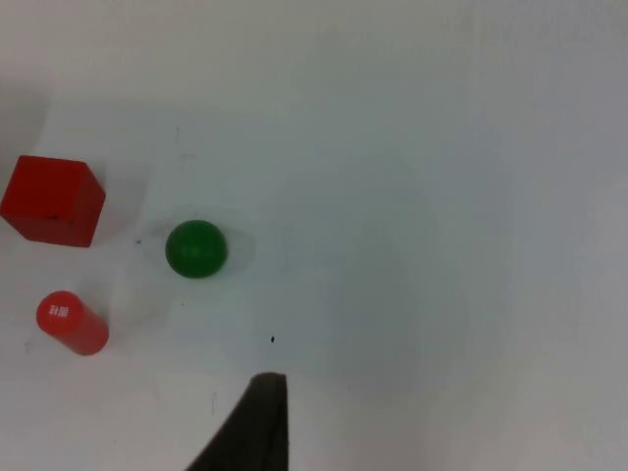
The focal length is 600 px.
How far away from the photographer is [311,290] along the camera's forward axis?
0.446 m

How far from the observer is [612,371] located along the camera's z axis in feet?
1.392

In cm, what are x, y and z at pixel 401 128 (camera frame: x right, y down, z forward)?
(7.5, -10.6, 50.9)

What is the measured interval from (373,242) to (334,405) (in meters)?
0.128

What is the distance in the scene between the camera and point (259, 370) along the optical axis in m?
0.421

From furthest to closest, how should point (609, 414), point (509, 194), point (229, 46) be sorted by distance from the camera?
point (229, 46) > point (509, 194) > point (609, 414)

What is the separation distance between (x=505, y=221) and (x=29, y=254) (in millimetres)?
366

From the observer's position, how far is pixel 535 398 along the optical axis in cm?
41.6

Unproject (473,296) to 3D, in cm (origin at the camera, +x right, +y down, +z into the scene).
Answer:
(11.9, 3.3, 44.6)

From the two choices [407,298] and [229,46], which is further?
[229,46]

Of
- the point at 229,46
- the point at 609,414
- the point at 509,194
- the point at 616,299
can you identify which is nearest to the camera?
the point at 609,414

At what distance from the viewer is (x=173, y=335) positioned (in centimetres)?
43.1

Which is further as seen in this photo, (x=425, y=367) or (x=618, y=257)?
(x=618, y=257)

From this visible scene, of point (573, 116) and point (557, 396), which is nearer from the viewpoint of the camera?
point (557, 396)

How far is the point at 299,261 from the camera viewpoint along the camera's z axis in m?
0.456

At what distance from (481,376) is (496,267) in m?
0.086

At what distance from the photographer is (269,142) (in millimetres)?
500

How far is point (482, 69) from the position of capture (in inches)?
21.10

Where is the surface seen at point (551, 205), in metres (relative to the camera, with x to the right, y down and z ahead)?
(0.190, -0.037, 0.479)

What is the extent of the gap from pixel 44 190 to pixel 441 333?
29.8 cm

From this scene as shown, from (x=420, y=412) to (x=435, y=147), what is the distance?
0.719ft

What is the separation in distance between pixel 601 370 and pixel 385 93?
280mm

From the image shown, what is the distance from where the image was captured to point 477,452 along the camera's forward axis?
40.0cm
